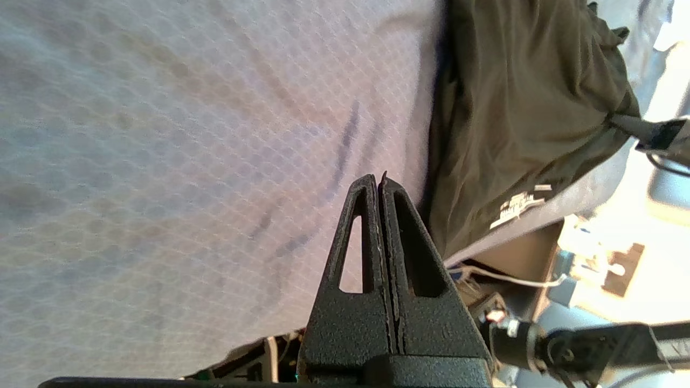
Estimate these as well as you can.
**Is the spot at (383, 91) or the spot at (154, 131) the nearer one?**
The spot at (154, 131).

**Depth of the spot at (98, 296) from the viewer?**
Approximately 0.148 m.

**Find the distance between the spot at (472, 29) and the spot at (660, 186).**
Approximately 1.412 m.

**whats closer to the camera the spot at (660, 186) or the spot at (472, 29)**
The spot at (472, 29).

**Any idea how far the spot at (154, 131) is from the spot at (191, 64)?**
Approximately 0.031 m.

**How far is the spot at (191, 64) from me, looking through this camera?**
Approximately 0.144 m.

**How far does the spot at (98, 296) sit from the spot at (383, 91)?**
Approximately 0.194 m.

